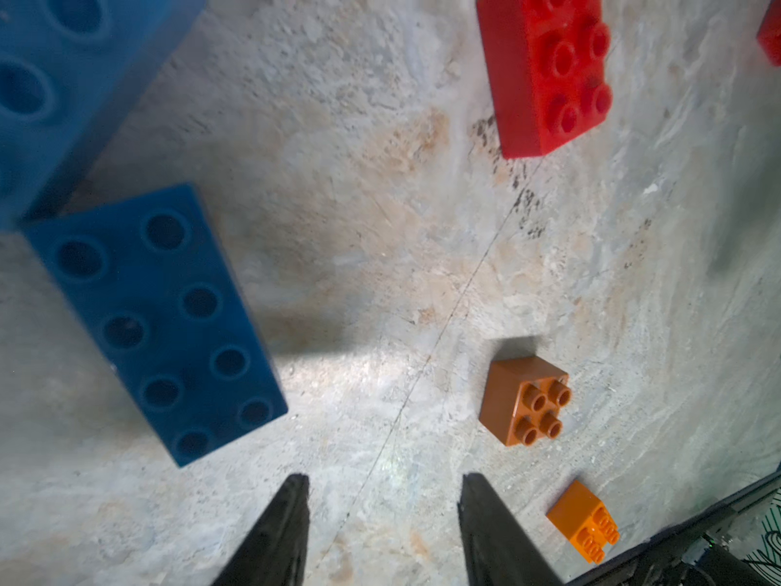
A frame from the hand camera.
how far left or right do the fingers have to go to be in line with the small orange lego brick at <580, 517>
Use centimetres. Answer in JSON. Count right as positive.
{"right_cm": 12.6}
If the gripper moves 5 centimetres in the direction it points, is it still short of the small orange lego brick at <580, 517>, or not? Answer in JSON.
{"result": true}
